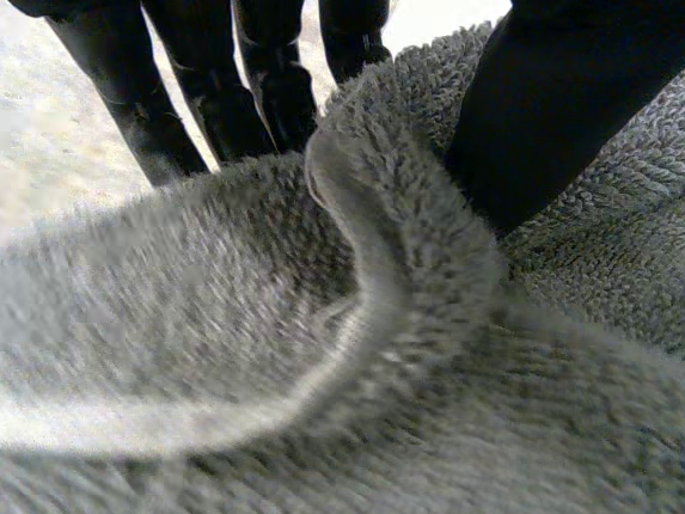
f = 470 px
distance camera the point at 85,166
Use cm. 49.3 cm
How far does the camera sit from the point at 26,92 (cm)? 46.1 cm
The point at 16,169 from the point at 26,92, distance (cm)? 7.8 cm
